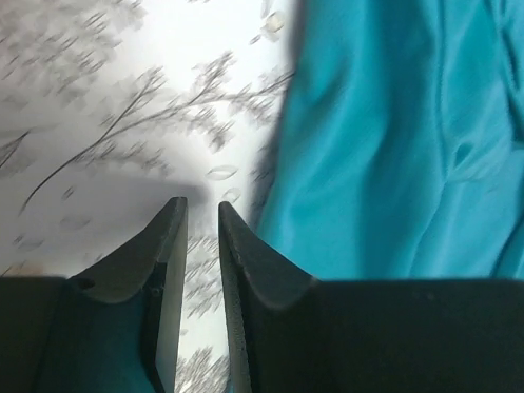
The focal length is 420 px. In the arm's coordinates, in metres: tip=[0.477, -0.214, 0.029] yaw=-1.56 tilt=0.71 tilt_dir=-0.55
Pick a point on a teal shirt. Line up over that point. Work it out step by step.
Teal shirt: at (402, 114)
Where the gripper would land: (190, 201)
Error right in the picture ≈ 0.076 m
Error up in the picture ≈ 0.032 m
Picture right, in the arm's axes = (cos(yaw), sin(yaw)) = (cos(-1.56), sin(-1.56)) = (0.011, -1.000)
Picture up, in the arm's axes = (-sin(yaw), cos(yaw)) = (1.000, 0.011)
Move = error right × picture right + error up × picture up = 0.076 × (0.011, -1.000) + 0.032 × (1.000, 0.011) = (0.033, -0.076) m
Goal = tip + move = (0.477, -0.214) + (0.033, -0.076) = (0.510, -0.290) m
Distance to move = √(0.033² + (-0.076)²) = 0.083 m
Lined up before the move (within 0.02 m)? 0.083 ≥ 0.02, so no
